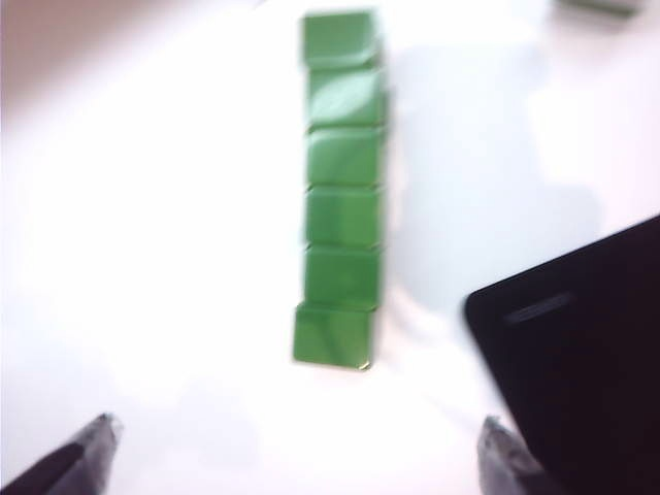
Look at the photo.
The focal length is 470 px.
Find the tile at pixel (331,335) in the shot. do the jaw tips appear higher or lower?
lower
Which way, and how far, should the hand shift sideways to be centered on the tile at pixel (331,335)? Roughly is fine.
right by 4 mm
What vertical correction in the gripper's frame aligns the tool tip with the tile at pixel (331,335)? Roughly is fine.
down by 82 mm
